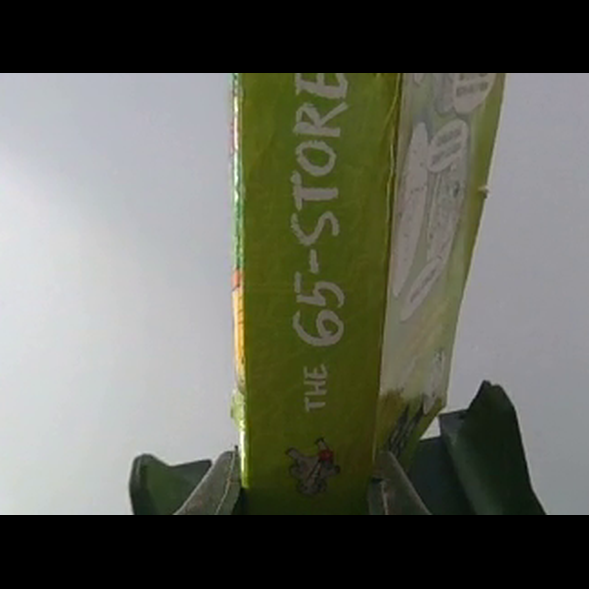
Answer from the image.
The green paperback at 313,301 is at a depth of 10.9 cm.
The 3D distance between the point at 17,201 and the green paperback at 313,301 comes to 77.7 cm.
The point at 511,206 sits 68.9 cm from the camera.
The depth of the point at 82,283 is 79.8 cm.
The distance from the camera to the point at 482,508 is 20.4 cm.
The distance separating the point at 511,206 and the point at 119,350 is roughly 43.7 cm.
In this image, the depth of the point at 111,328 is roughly 78.9 cm.
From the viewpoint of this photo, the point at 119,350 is 78.7 cm away.
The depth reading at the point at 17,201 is 81.7 cm.
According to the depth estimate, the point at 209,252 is 76.2 cm from the camera.
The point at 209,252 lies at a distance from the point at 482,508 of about 58.5 cm.
